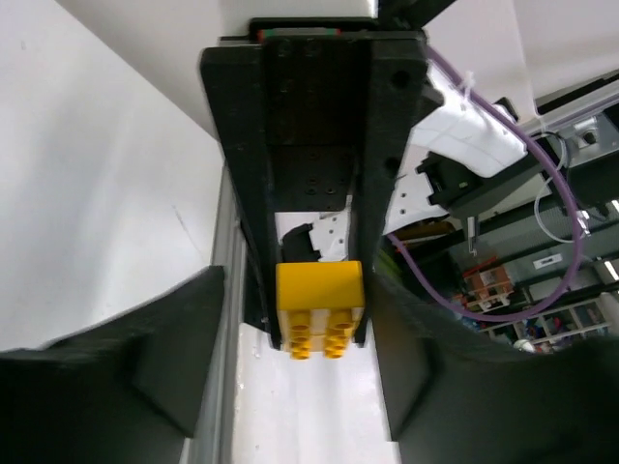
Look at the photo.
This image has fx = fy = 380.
From this vantage point, how far off is the point at (120,273)? I need it in inches. A rough figure will do. Digits only.

18

Range to the point at (90,75)? I need it in inches. A rough figure will do. Digits only.

21

Find out if the point at (424,126) is farther than 9 inches from the camera

Yes

What's the z-distance of the point at (142,356) from the camera? I need it in inches. A rough figure will do. Digits only.

3

Which is nearer to the camera, would you say: the point at (296,366) or the point at (448,391)?

point at (448,391)

